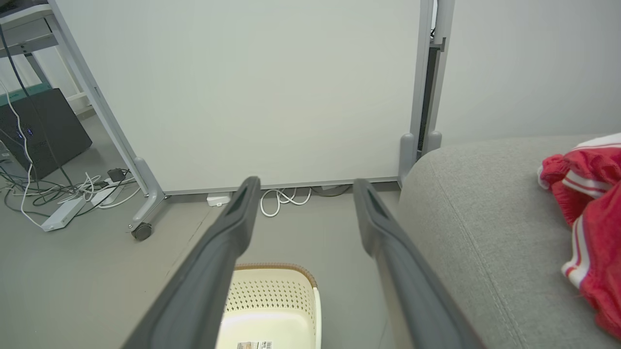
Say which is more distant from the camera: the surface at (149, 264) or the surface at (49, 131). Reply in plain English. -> Between the surface at (149, 264) and the surface at (49, 131), the greater distance from the camera belongs to the surface at (49, 131).
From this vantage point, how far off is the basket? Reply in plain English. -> The basket appears at a camera distance of 551 mm.
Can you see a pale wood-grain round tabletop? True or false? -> false
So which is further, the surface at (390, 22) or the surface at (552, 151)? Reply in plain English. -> In this photo, of the surface at (390, 22) and the surface at (552, 151), the more distant one is the surface at (390, 22).
